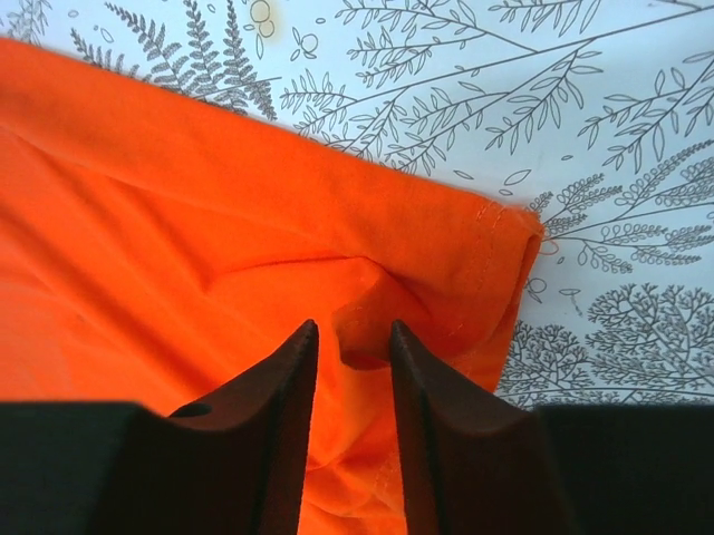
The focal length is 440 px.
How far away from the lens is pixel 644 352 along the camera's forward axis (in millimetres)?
149

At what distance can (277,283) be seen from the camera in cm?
20.2

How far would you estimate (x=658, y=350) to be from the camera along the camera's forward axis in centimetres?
14.7

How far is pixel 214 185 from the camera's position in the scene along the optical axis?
194 millimetres

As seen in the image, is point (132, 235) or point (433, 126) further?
point (132, 235)

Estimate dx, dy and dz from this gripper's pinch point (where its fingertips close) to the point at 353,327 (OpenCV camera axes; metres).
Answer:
(0.000, 0.001, 0.015)

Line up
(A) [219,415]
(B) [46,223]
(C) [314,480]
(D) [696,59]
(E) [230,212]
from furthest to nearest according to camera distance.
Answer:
(B) [46,223] → (C) [314,480] → (E) [230,212] → (D) [696,59] → (A) [219,415]

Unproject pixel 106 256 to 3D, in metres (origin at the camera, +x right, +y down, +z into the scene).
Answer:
(-0.145, -0.009, 0.252)

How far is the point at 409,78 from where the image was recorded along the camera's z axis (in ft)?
0.495

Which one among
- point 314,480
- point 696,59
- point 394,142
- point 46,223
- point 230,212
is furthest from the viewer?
point 46,223

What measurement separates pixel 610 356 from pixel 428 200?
85mm

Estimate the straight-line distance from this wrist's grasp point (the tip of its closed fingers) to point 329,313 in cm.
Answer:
4.4

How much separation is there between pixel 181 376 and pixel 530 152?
0.212m

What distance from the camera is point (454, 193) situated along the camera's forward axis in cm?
15.5

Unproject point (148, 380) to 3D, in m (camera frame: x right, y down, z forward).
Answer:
(-0.126, 0.065, 0.263)

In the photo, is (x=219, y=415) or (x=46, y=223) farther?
(x=46, y=223)

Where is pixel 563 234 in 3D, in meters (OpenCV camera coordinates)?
(0.070, -0.013, 0.147)

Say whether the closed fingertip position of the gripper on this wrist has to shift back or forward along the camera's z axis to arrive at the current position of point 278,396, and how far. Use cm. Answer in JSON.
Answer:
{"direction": "back", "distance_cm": 6.6}

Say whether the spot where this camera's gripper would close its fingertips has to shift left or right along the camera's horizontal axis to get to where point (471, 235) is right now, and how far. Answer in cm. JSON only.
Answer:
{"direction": "right", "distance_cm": 4.2}

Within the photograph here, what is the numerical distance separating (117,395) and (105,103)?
0.186 m

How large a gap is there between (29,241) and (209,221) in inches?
5.87

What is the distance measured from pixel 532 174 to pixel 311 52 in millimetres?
92

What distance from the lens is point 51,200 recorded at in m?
0.256

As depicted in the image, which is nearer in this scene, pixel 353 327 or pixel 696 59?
pixel 696 59

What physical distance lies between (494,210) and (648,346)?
7.0 centimetres

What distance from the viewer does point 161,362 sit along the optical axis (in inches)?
9.80

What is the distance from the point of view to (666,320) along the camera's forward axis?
0.143 meters
